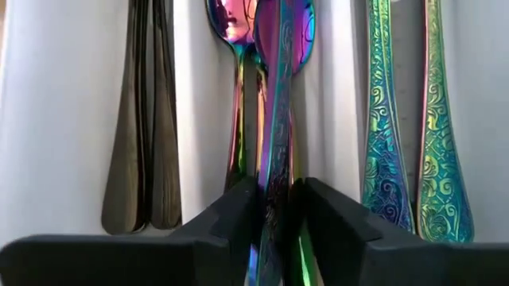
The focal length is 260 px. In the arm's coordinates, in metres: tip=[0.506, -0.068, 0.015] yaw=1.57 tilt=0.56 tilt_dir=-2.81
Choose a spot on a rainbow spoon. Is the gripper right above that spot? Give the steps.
Rainbow spoon: pixel (273, 119)
Going straight down, the gripper lands at: (280, 190)
Gap right in the picture ≈ 0.000 m
Gap up in the picture ≈ 0.025 m
Picture right, in the arm's axes = (cos(yaw), sin(yaw)) = (cos(1.57), sin(1.57)) = (0.001, 1.000)
Picture up, in the arm's axes = (-sin(yaw), cos(yaw)) = (-1.000, 0.001)
Move = gap right · picture right + gap up · picture up = 0.000 · (0.001, 1.000) + 0.025 · (-1.000, 0.001) = (-0.025, 0.000) m
New position = tip + move = (0.506, -0.068) + (-0.025, 0.000) = (0.481, -0.068) m
Distance to move = √((-0.025)² + 0.000²) = 0.025 m
Lined up (within 0.02 m)? 0.025 ≥ 0.02, so no
